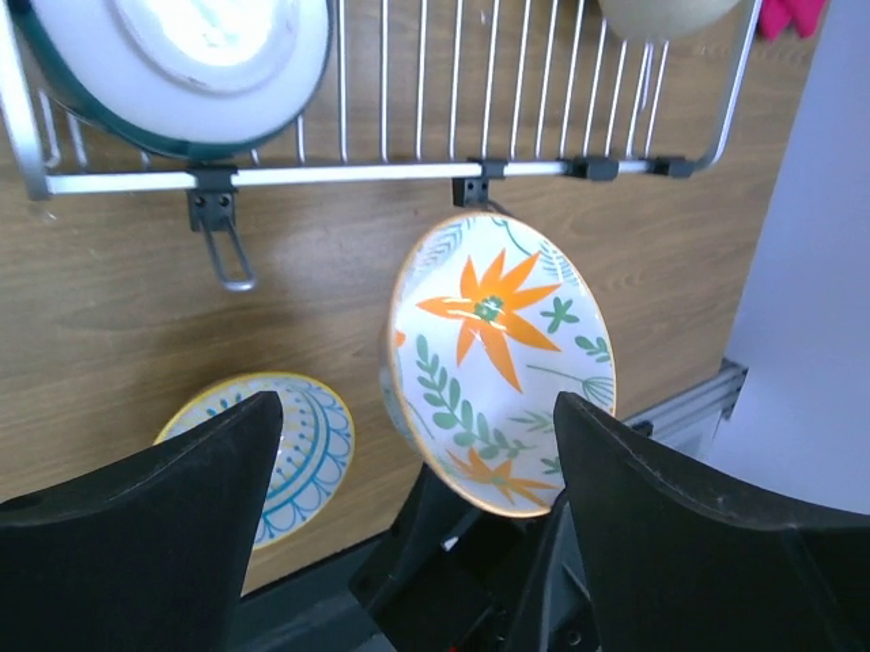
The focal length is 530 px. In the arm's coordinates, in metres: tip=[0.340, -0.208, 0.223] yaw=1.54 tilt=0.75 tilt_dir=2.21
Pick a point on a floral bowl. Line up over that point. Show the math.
Floral bowl: at (496, 329)
Going straight down, the gripper lands at: (213, 241)
Gap right in the picture ≈ 0.090 m
Gap up in the picture ≈ -0.027 m
Picture right, in the arm's axes = (cos(yaw), sin(yaw)) = (cos(1.54), sin(1.54)) = (0.031, 1.000)
Picture up, in the arm's axes = (-sin(yaw), cos(yaw)) = (-1.000, 0.031)
Move = gap right × picture right + gap up × picture up = 0.090 × (0.031, 1.000) + (-0.027) × (-1.000, 0.031) = (0.030, 0.089) m
Target = tip + move = (0.340, -0.208) + (0.030, 0.089) = (0.370, -0.119) m
Distance to move = √(0.030² + 0.089²) = 0.094 m
Lined up before moving (within 0.02 m)? 0.094 ≥ 0.02, so no
